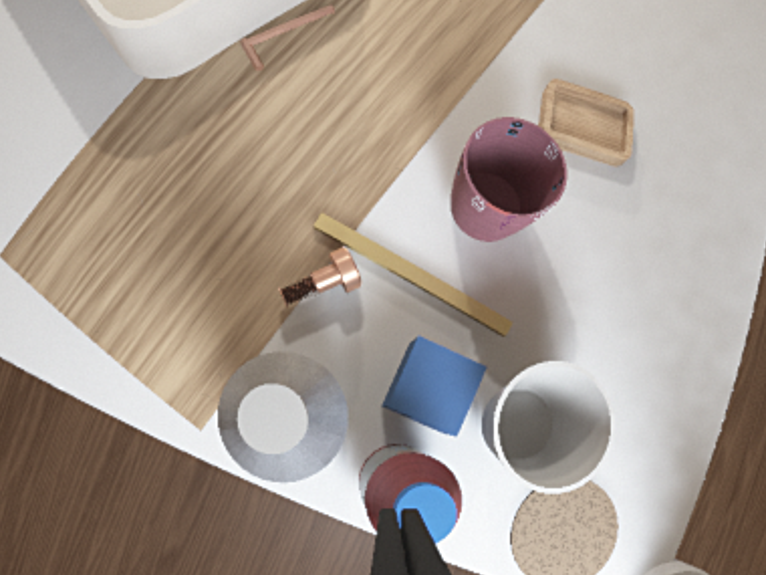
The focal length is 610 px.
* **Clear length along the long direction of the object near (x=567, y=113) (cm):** 7
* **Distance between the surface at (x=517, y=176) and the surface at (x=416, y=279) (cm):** 11
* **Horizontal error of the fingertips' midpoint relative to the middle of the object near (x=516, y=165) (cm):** 20
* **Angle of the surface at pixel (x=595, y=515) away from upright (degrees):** 90
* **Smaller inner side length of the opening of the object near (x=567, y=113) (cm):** 4
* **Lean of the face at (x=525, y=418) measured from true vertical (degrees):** 90
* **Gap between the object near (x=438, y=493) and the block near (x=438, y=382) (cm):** 2
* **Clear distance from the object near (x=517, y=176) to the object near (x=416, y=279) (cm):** 4
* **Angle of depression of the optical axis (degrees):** 78
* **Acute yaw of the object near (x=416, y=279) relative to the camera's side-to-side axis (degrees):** 29
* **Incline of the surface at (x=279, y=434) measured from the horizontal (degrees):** 0
